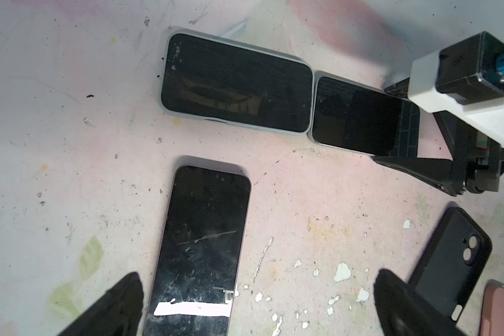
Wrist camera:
Input: Would you mind estimating how wide the phone located at column 231, row 82 is? I need it in centimeters.
Output: 7.7
Input: What's the depth of the phone located at column 231, row 82 in this frame? I need it in centimeters.
Output: 23.1
Input: What is the distance between the camera and the black case located at column 443, row 279? I need it in centimeters.
Output: 28.7
Input: Can you estimate how long the phone located at column 231, row 82 is? I need it in centimeters.
Output: 14.9
